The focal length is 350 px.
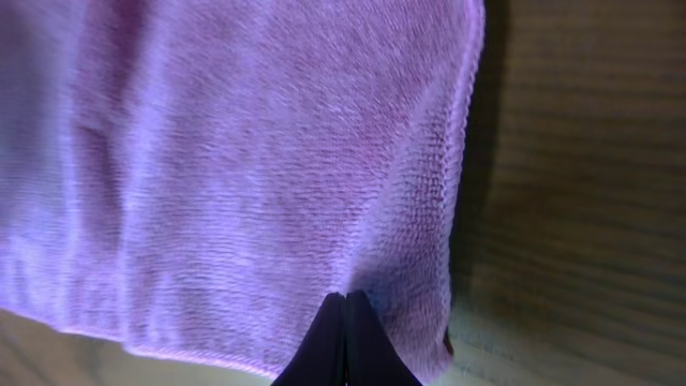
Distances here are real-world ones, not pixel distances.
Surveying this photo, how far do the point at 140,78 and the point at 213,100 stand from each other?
3.7 centimetres

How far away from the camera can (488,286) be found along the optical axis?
0.330 ft

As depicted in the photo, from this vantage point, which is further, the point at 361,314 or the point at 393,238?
the point at 393,238

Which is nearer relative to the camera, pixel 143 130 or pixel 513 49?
pixel 513 49

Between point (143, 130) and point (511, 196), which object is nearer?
point (511, 196)

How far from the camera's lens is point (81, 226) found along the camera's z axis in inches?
5.95

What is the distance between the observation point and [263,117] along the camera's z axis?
117 mm

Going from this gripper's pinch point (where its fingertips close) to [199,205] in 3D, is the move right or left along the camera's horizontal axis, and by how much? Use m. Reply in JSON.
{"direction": "left", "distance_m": 0.052}

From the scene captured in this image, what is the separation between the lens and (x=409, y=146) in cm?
9.8

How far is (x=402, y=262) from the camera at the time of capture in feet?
0.322

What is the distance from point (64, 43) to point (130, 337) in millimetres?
129

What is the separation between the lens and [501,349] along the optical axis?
0.331 feet

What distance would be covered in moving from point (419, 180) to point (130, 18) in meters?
0.129

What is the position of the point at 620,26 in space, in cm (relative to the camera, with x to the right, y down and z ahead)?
(6.8, -4.0, 8.4)

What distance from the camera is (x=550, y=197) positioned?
93 millimetres

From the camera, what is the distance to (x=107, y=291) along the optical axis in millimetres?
149

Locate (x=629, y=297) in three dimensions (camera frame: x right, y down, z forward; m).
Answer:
(0.074, 0.027, 0.088)

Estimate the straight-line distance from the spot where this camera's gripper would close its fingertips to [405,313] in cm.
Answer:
1.9

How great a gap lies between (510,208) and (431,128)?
3.2cm

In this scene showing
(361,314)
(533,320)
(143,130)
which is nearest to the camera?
(361,314)

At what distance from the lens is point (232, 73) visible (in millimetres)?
121

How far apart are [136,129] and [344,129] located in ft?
0.290

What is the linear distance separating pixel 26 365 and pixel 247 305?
166mm

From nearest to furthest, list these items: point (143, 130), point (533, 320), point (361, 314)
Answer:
point (361, 314), point (533, 320), point (143, 130)

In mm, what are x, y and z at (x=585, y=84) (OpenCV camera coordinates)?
(62, -27, 87)

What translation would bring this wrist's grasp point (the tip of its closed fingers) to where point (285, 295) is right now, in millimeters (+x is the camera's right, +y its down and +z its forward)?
(-18, 0, 23)

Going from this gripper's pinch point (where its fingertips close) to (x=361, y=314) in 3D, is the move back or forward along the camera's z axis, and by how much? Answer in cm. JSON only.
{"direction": "back", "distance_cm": 1.8}
